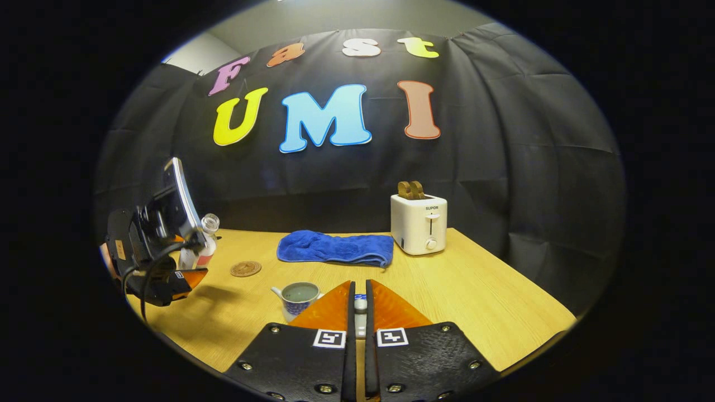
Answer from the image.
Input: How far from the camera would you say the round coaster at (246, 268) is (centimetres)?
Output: 37.8
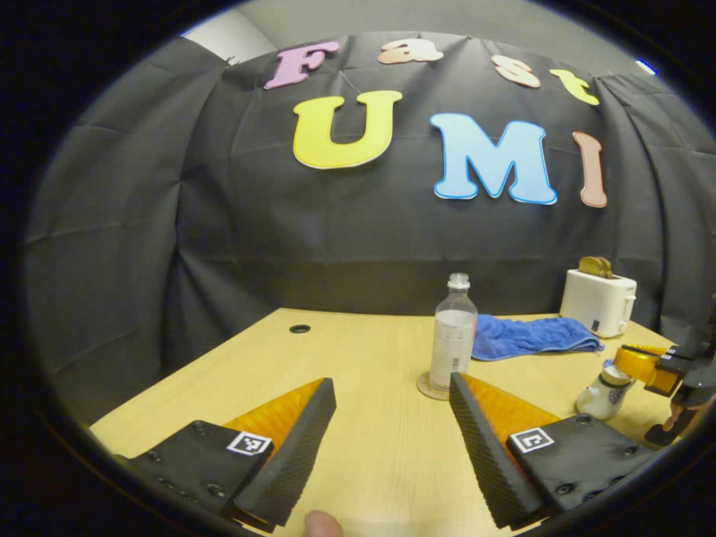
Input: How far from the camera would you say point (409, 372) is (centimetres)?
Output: 41.5
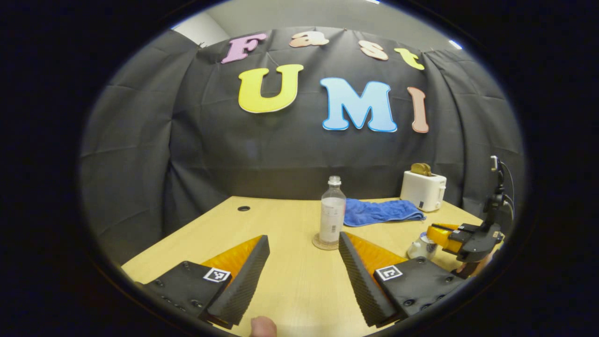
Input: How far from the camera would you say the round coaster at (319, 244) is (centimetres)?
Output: 37.2
